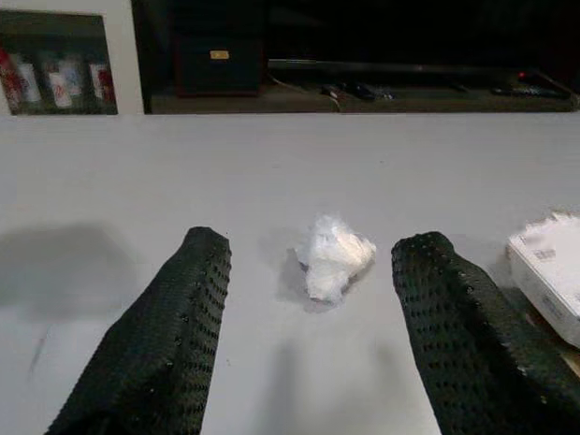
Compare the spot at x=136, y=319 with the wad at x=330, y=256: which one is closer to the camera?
The spot at x=136, y=319
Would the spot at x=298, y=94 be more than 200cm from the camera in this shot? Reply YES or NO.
NO
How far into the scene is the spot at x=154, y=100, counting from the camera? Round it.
99cm
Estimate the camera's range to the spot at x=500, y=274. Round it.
31cm
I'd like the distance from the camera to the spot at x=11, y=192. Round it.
36cm
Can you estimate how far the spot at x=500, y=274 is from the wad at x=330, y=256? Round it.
15cm
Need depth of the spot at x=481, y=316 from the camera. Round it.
7cm
